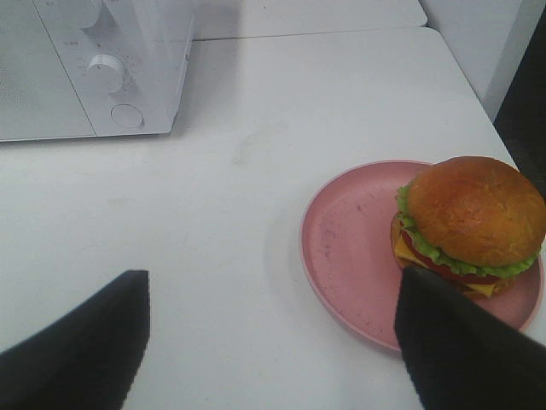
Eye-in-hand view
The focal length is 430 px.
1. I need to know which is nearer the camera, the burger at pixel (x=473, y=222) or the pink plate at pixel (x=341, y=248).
The burger.
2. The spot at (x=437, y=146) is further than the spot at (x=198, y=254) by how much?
8.8 cm.
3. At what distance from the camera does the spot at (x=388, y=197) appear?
44.8 cm.
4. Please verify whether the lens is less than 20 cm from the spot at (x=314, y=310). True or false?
False.
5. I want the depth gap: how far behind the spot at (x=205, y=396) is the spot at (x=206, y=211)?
12.4 cm.
